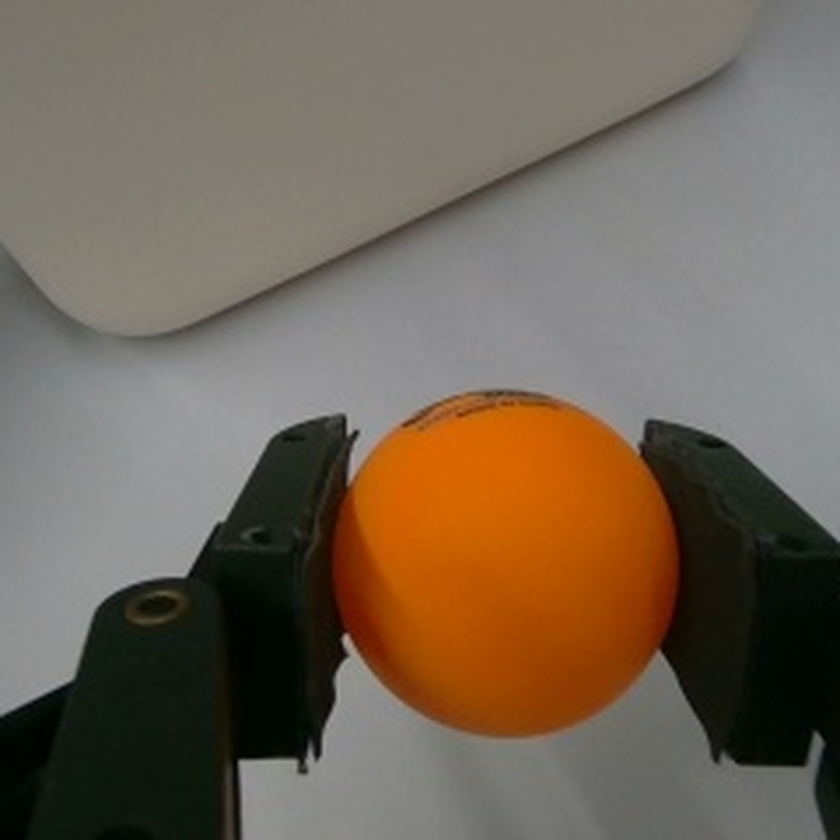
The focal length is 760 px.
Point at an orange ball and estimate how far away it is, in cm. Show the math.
Position in the image: (505, 544)
Opposite edges: (505, 393), (505, 733)
Apparent size = 733 - 393 = 340 px
Real size ~ 3.2 cm
Depth = focal length * real size / apparent size = 760 * 3.2 / 340 = 7.2 cm
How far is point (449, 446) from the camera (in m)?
0.070
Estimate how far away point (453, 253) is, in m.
0.228
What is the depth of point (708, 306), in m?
0.206
